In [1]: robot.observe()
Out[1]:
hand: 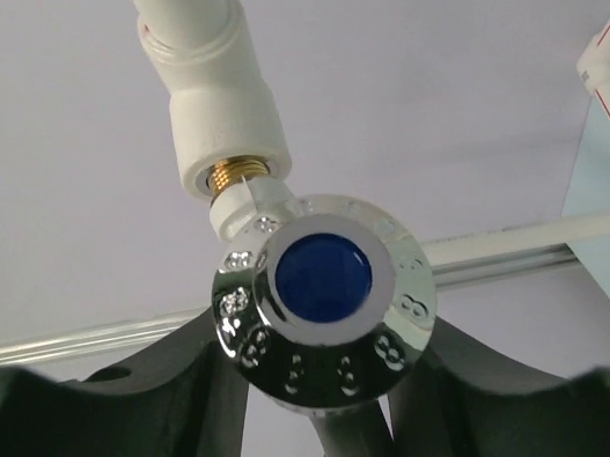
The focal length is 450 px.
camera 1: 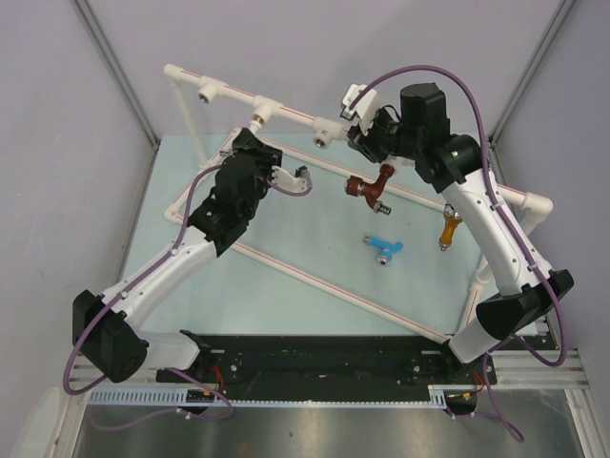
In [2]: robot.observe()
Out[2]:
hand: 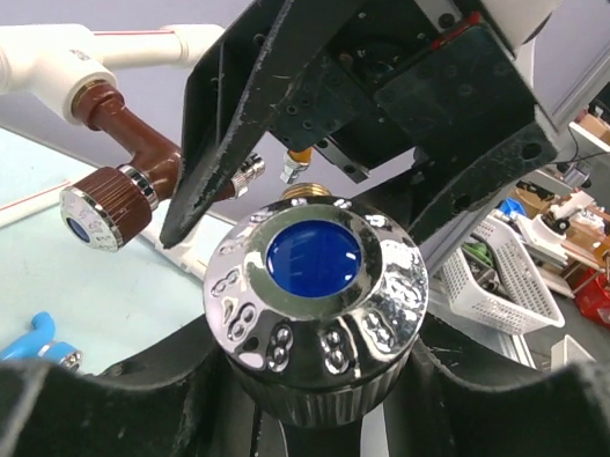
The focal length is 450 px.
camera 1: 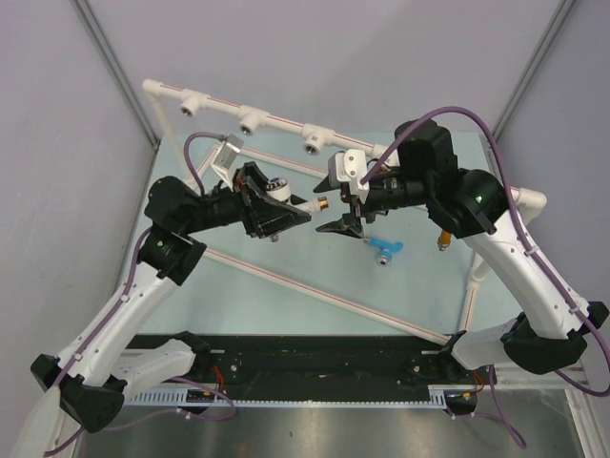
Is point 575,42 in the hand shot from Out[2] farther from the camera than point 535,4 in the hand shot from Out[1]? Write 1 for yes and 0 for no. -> 1
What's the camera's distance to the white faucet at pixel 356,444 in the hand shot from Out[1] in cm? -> 10.3
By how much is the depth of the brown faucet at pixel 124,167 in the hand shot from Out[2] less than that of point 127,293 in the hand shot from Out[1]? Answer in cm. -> 44.0
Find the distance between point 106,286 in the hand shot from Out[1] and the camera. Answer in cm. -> 65.9
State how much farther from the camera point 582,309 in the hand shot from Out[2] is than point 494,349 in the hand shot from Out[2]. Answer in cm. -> 204.7
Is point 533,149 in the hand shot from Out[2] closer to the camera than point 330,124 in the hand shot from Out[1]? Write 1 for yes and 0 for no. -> 1
